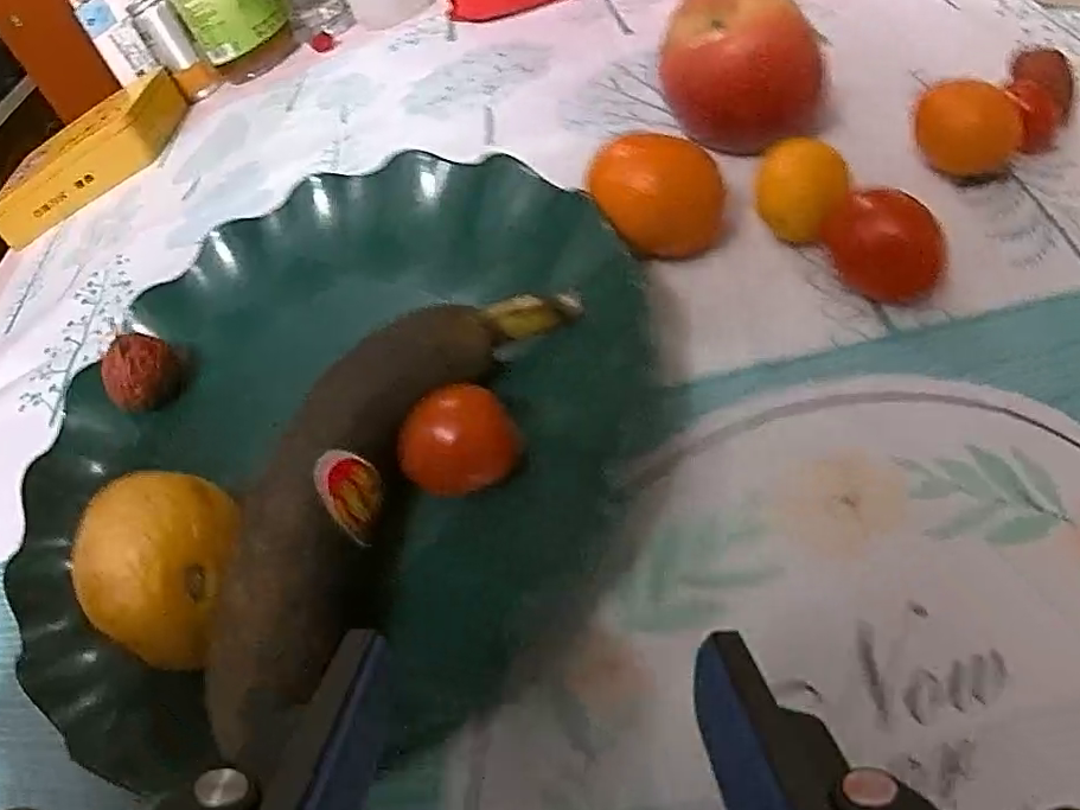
With a barrier placed midway between the apple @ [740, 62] and the red tomato @ [457, 441], which side of it in the image, right or left, would the arm reach to grab the red tomato @ [457, 441]?
left

Which way would a fan aimed from the apple at the red tomato @ [457, 441] push the air, right or left as seen by the camera?
left

If pixel rows were numbered from the bottom of the photo upward, which of the red tomato @ [457, 441] or the apple would sit on a higher-numbered row?
the apple

